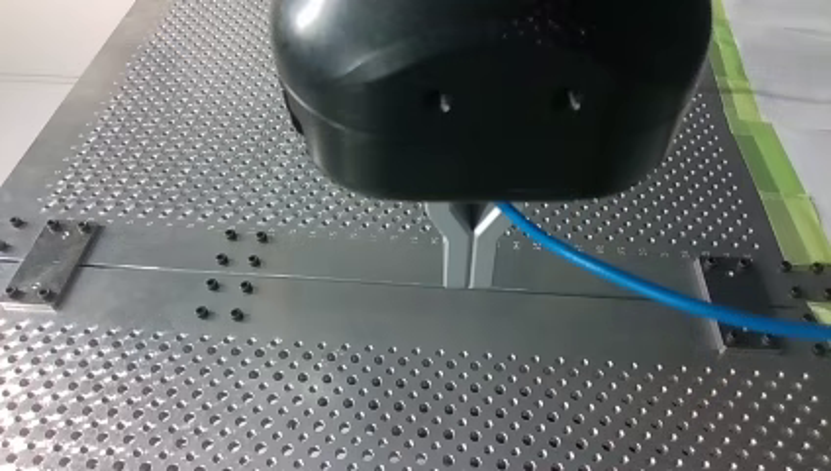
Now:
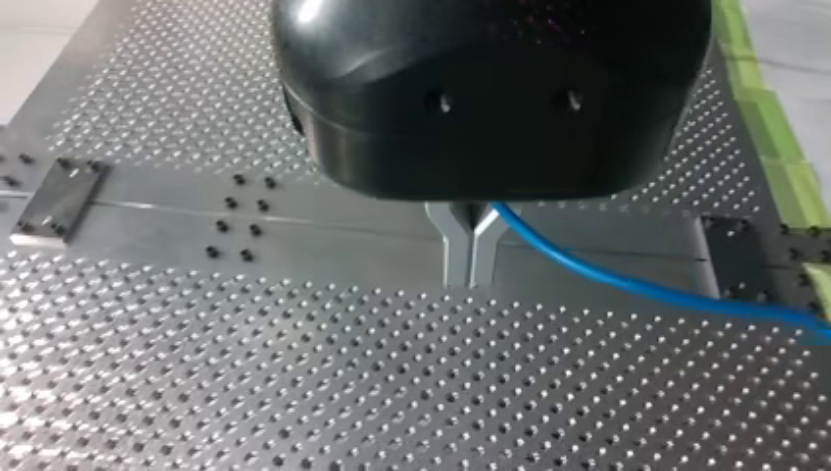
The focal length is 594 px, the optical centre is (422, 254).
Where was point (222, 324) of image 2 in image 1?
[212, 389]
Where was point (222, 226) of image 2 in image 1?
[213, 285]
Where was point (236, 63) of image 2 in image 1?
[230, 115]
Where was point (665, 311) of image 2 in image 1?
[666, 359]
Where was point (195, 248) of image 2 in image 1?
[185, 309]
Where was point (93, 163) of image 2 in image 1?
[85, 224]
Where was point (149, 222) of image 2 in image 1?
[140, 283]
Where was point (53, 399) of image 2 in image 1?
out of view
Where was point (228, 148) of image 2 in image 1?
[221, 203]
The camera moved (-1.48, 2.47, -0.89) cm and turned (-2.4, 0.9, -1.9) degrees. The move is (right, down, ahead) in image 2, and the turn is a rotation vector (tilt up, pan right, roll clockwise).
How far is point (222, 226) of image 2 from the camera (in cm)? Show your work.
Match in image 1: (213, 285)
Lens distortion: small
Without the rotation = (213, 285) rotated by (2.4, -0.9, 1.9) degrees = (202, 253)
Parallax in y = 253 - 226 = 27 px
Pixels from centre = 253 - 254 = -1 px
Depth = (focal length * move down - pixels from centre * move ahead) / parallax = (594 * 2.47 - (-1) * (-0.89)) / 27 = (1467.18 - 0.89) / 27 = 1466.29 / 27 = 54.3 cm
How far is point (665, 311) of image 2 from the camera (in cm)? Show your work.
Match in image 1: (666, 359)
Lens distortion: small
Without the rotation = (666, 359) rotated by (2.4, -0.9, 1.9) degrees = (650, 341)
Parallax in y = 341 - 311 = 30 px
Pixels from centre = 341 - 254 = 87 px
Depth = (focal length * move down - pixels from centre * move ahead) / parallax = (594 * 2.47 - 87 * (-0.89)) / 30 = (1467.18 - (-77.43)) / 30 = 1544.61 / 30 = 51.5 cm
